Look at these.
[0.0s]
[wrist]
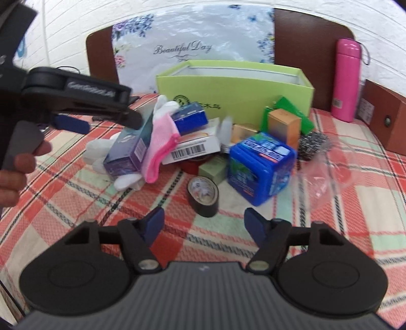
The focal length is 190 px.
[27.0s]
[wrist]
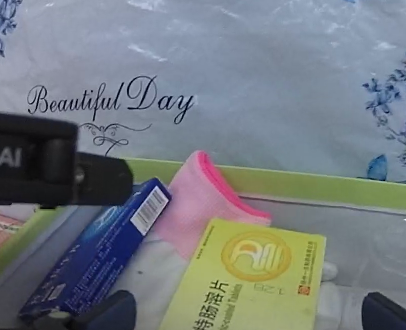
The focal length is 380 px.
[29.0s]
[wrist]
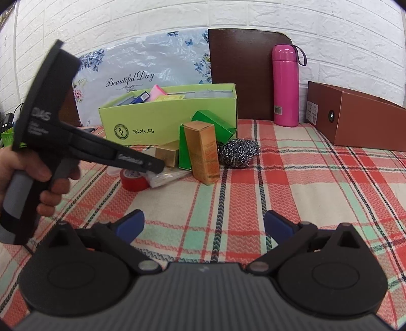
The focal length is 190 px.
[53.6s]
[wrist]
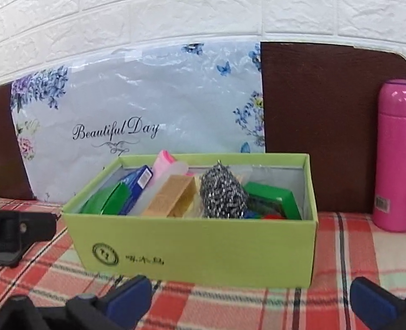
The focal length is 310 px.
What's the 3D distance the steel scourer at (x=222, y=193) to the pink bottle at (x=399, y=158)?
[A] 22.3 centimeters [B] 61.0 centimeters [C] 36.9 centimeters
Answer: [A] 22.3 centimeters
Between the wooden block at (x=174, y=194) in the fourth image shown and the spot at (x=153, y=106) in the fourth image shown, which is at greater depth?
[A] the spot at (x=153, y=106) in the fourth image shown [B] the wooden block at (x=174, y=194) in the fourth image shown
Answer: [A] the spot at (x=153, y=106) in the fourth image shown
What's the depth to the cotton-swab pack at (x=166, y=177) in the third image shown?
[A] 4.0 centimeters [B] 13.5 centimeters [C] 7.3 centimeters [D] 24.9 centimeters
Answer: [D] 24.9 centimeters
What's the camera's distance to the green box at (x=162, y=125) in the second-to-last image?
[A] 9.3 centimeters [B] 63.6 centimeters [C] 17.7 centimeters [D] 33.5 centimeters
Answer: [D] 33.5 centimeters
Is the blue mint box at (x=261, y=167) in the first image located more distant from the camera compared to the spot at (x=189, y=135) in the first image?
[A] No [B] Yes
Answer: [A] No
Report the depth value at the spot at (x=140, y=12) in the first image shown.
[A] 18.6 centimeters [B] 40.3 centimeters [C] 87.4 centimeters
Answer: [B] 40.3 centimeters
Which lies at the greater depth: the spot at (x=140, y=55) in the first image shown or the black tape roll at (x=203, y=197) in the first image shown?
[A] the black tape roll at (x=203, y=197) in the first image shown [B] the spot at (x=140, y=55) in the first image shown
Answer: [B] the spot at (x=140, y=55) in the first image shown
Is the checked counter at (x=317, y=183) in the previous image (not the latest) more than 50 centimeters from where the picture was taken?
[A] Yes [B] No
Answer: [B] No
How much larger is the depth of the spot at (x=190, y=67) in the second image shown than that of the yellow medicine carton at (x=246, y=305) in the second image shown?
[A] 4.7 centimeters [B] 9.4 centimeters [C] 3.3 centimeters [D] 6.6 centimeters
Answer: [B] 9.4 centimeters
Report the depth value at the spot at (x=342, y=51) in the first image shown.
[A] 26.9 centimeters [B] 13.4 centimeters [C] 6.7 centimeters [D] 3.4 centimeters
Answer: [A] 26.9 centimeters
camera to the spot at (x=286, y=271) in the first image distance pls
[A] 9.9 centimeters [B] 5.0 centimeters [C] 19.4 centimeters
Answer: [B] 5.0 centimeters
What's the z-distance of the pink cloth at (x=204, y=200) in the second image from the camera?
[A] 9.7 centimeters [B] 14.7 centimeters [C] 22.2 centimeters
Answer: [C] 22.2 centimeters
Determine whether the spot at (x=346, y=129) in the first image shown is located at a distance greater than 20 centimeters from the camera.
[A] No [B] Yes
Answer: [B] Yes
